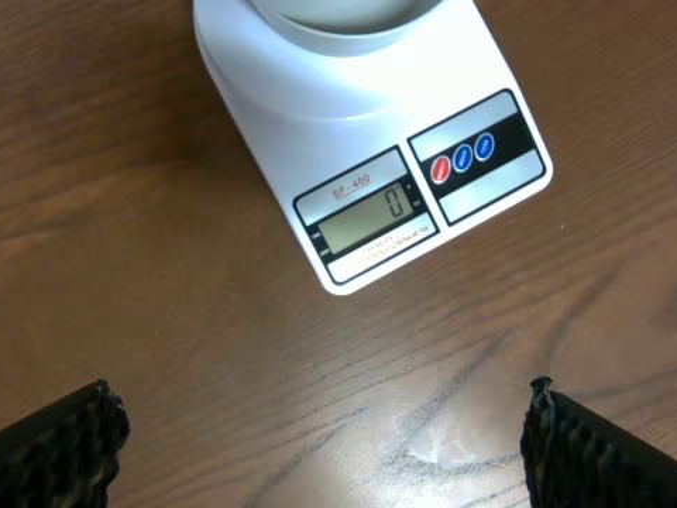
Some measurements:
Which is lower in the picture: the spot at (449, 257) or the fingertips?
the fingertips
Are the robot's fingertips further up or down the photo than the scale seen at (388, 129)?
down
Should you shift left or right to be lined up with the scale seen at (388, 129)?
right
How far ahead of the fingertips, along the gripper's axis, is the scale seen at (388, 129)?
18.9 cm
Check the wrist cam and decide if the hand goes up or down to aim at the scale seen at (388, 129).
up
